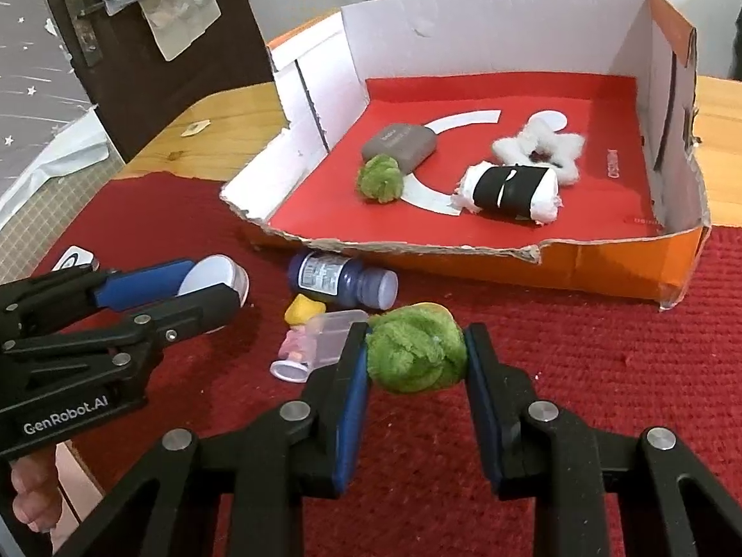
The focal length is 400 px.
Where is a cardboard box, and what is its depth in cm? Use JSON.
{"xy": [609, 58], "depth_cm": 27.2}
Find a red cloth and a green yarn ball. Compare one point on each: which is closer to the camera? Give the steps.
Red cloth: at (726, 374), depth ≈ 13.4 cm
Green yarn ball: at (380, 179), depth ≈ 25.4 cm
Depths: 13.4 < 25.4
Closer to the camera: red cloth
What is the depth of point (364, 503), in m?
0.14
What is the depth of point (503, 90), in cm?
33.0
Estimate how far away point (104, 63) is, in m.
0.83
